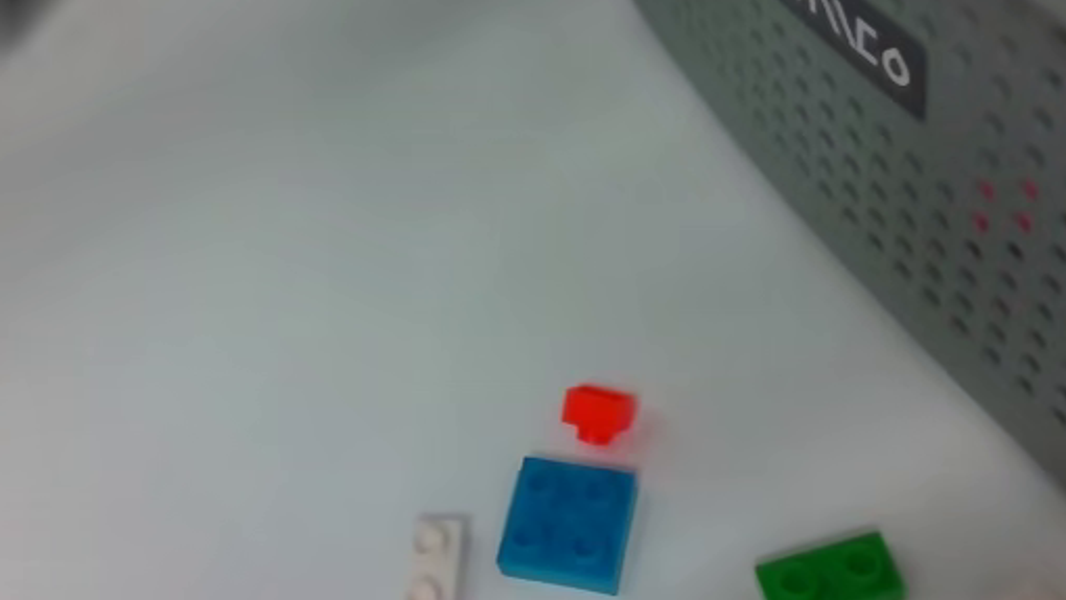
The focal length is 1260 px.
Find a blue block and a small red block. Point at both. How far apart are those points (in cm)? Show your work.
Blue block: at (571, 511), depth ≈ 32.8 cm
Small red block: at (600, 412), depth ≈ 33.9 cm
Difference across the image ≈ 2.6 cm
Depth difference = 33.9 − 32.8 = 1.1 cm
Total distance = √(difference across the image² + depth difference²) = √(2.6² + 1.1²) = 2.8 cm
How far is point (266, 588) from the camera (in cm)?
35.1
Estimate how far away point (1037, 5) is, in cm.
19.6
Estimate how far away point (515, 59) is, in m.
0.43
